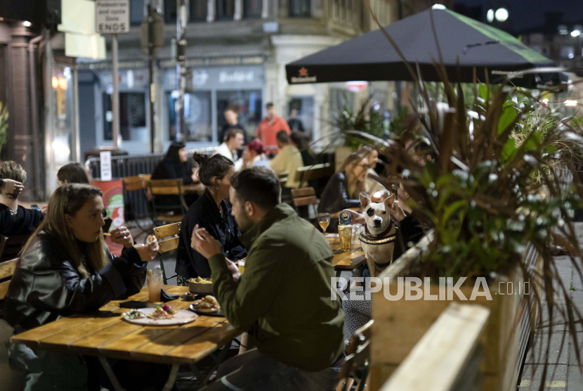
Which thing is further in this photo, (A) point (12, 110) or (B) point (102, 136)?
(B) point (102, 136)

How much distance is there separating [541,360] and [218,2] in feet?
141

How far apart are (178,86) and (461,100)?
26.1 meters

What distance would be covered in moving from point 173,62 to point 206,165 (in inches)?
1673

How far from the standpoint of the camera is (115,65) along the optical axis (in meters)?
25.1

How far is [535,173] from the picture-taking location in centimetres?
818

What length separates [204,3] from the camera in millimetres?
52156

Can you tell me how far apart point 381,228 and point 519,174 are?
460 cm

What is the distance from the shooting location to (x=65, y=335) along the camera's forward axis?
5711 mm

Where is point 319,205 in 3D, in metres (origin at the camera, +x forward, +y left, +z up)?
(13.66, -0.30, -0.11)

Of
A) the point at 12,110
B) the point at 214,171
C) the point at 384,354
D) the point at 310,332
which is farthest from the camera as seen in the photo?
the point at 12,110

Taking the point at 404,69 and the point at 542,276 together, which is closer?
the point at 542,276

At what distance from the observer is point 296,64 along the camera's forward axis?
595 inches

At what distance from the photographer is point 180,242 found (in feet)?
29.8

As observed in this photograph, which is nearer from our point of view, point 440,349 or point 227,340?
point 440,349

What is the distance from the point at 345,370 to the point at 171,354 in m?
0.73

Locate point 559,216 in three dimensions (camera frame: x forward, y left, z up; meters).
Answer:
(5.30, -1.12, -0.09)

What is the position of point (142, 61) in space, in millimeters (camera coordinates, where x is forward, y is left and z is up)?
(53062, 6200, 5584)

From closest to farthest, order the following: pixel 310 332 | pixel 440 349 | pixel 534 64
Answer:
pixel 440 349 < pixel 310 332 < pixel 534 64

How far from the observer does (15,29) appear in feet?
78.3

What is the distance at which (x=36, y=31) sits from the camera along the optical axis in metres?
24.6

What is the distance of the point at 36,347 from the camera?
563 cm

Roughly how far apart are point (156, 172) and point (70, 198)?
1349 cm
